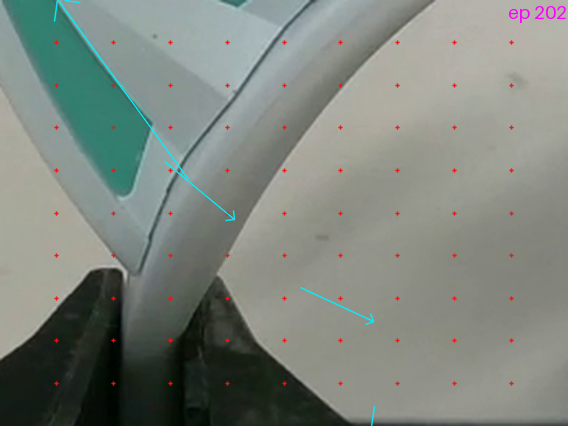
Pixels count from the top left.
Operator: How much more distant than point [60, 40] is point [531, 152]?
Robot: Roughly 9.3 inches.
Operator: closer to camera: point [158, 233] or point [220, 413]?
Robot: Point [220, 413] is in front.
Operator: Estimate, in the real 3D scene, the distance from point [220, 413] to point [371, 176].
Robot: Somewhere around 11.1 inches.
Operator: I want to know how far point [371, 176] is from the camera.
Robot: Depth: 14.2 inches.
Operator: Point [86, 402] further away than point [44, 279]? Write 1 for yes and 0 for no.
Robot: 0
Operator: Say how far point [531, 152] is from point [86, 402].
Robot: It's about 10.8 inches.
